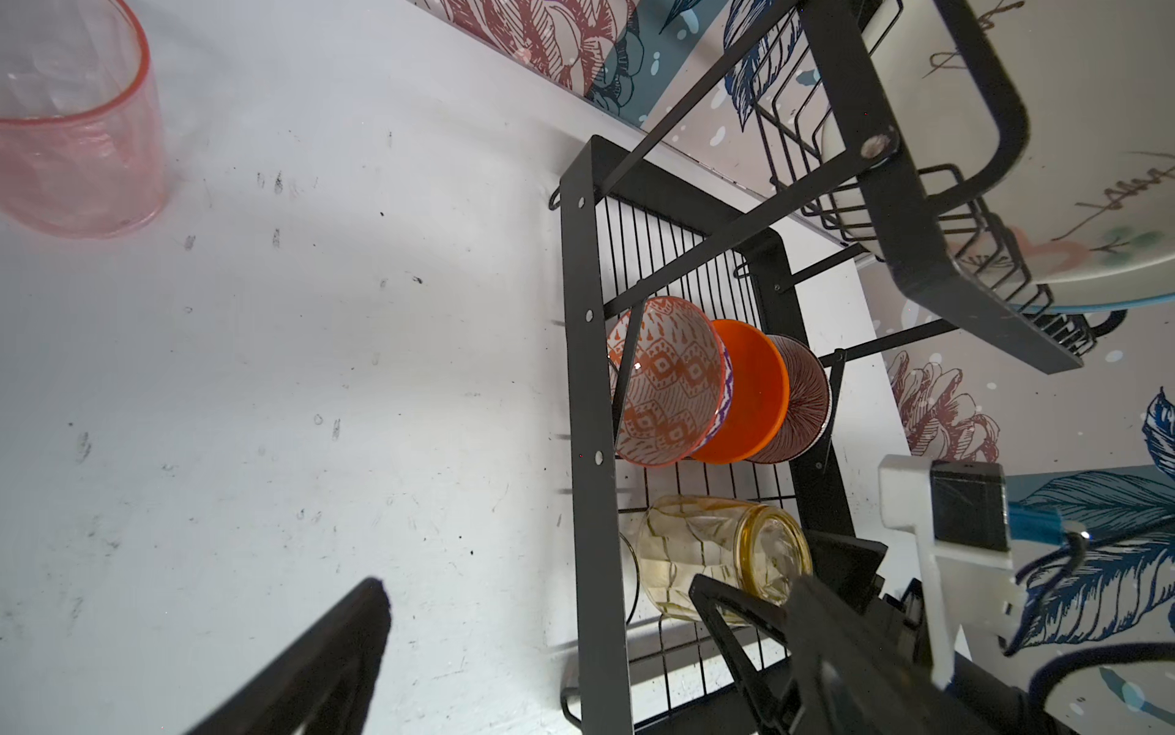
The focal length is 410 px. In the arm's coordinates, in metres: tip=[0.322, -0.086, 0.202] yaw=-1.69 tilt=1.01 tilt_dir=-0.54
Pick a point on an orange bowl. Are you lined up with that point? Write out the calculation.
Orange bowl: pixel (753, 424)
Spot straight below the gripper: (399, 572)
Error right in the picture ≈ 0.228 m
Error up in the picture ≈ 0.095 m
Picture right, in the arm's axes = (cos(yaw), sin(yaw)) = (cos(-1.69), sin(-1.69)) = (-0.119, -0.993)
Picture up, in the arm's axes = (-sin(yaw), cos(yaw)) = (0.993, -0.119)
Move = error right × picture right + error up × picture up = 0.228 × (-0.119, -0.993) + 0.095 × (0.993, -0.119) = (0.067, -0.238) m
Target = tip + move = (0.322, -0.086) + (0.067, -0.238) = (0.389, -0.324) m
Distance to move = √(0.067² + (-0.238)²) = 0.247 m
Lined up (within 0.02 m)? 0.247 ≥ 0.02, so no
